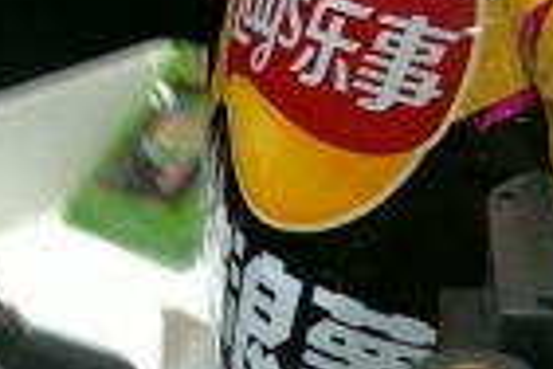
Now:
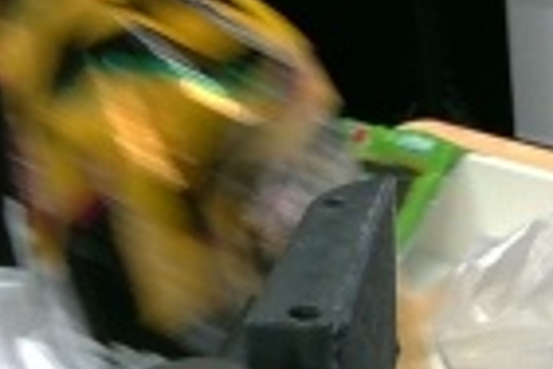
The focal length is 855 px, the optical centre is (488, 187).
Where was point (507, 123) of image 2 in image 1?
hidden
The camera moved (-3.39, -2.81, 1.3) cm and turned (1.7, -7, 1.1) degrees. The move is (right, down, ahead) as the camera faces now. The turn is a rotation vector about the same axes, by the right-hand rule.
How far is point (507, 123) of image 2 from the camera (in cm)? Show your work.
Match in image 1: hidden, so can't triangulate
Depth ≈ 181.2 cm
